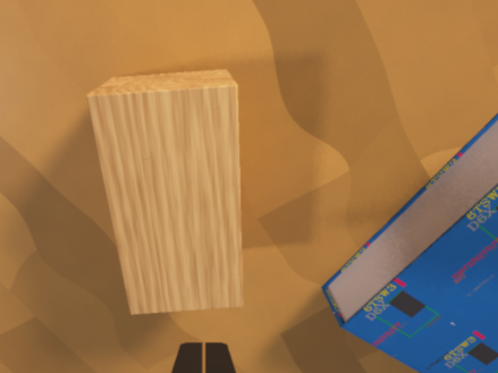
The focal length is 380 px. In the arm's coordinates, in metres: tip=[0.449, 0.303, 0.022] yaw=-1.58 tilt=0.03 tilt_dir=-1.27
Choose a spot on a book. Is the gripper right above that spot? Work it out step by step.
Book: pixel (481, 270)
Going straight down, the gripper lands at: (201, 288)
Offset right in the image ≈ 0.126 m
Offset up in the image ≈ -0.003 m
Image right, in the arm's axes = (cos(yaw), sin(yaw)) = (cos(-1.58), sin(-1.58)) = (-0.009, -1.000)
Image up, in the arm's axes = (-sin(yaw), cos(yaw)) = (1.000, -0.009)
Move = offset right × image right + offset up × image up = 0.126 × (-0.009, -1.000) + (-0.003) × (1.000, -0.009) = (-0.004, -0.126) m
Goal = tip + move = (0.449, 0.303) + (-0.004, -0.126) = (0.445, 0.177) m
Distance to move = √((-0.004)² + (-0.126)²) = 0.126 m
Lined up (within 0.02 m)? 0.126 ≥ 0.02, so no
